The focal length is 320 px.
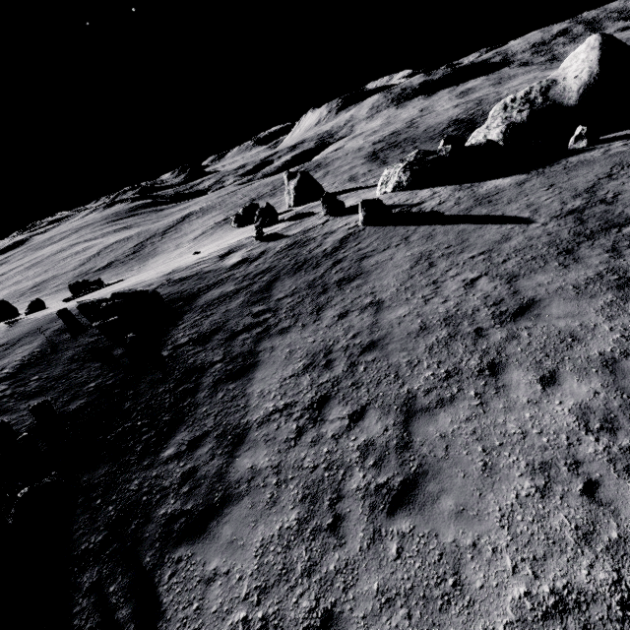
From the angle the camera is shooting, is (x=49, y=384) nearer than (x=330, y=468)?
No

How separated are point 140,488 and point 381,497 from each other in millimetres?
5432

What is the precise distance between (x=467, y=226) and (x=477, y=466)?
34.8 feet

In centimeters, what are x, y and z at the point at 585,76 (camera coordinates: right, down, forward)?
(1962, -1733, 2288)

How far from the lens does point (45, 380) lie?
36.4 feet

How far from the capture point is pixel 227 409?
859 centimetres

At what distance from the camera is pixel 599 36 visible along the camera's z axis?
2345cm

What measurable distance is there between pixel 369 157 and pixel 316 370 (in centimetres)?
6164

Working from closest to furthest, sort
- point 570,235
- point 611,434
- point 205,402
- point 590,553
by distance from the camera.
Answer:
1. point 590,553
2. point 611,434
3. point 205,402
4. point 570,235

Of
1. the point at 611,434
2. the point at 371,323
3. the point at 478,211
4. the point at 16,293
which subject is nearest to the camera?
the point at 611,434

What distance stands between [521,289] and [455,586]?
7.68m

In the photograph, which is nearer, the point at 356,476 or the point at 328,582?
the point at 328,582

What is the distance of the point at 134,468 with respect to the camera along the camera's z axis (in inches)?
302

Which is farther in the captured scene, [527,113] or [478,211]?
[527,113]

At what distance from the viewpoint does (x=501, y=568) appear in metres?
4.51

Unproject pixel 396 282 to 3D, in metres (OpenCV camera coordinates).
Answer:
(2.95, -1.20, 11.43)

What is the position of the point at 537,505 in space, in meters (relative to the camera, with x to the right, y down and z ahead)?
(3.52, 3.01, 4.98)

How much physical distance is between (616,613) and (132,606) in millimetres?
7193

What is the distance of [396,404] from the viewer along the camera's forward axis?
727 centimetres

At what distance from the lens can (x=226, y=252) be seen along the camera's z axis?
2098 centimetres

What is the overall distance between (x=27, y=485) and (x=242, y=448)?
5433 mm

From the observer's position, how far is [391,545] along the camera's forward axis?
16.8ft

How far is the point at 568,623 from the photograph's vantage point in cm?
391
